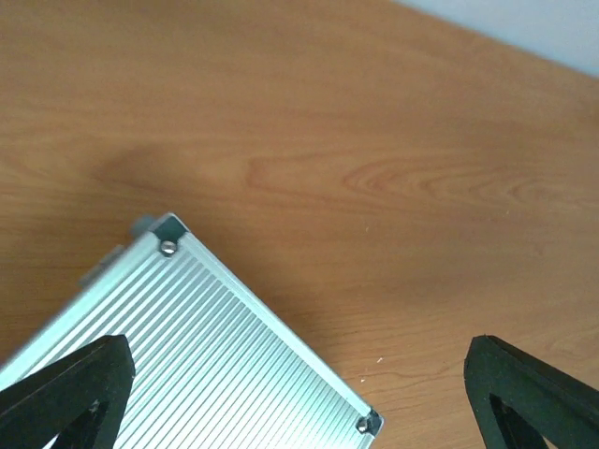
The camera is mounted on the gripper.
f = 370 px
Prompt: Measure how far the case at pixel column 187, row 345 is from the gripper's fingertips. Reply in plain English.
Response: 11.8 cm, roughly.

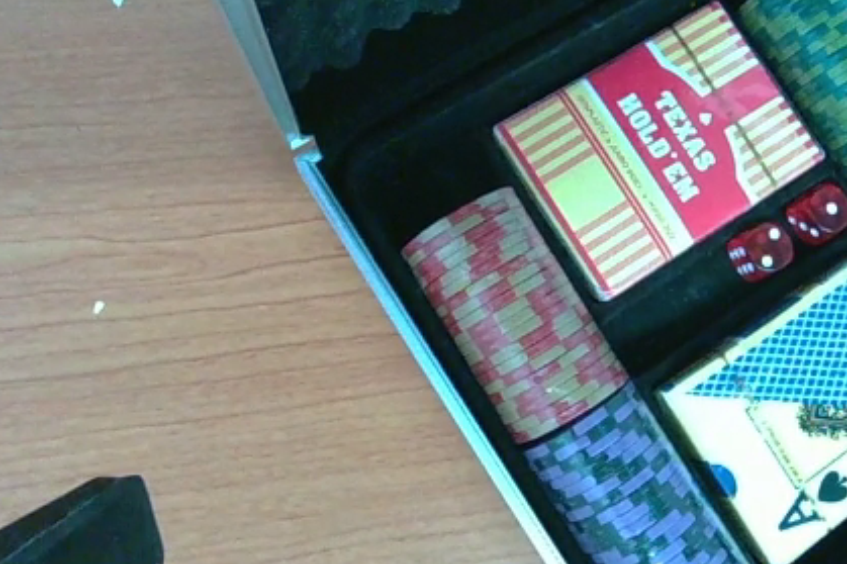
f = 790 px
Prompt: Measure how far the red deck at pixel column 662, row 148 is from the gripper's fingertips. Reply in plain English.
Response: 17.9 cm, roughly.

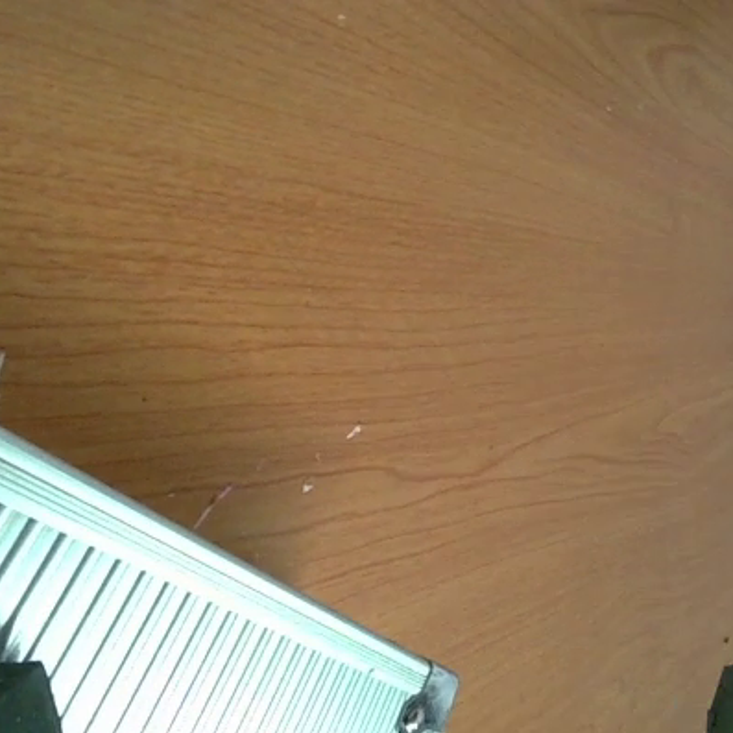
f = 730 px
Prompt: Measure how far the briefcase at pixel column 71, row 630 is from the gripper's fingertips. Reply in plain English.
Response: 4.7 cm, roughly.

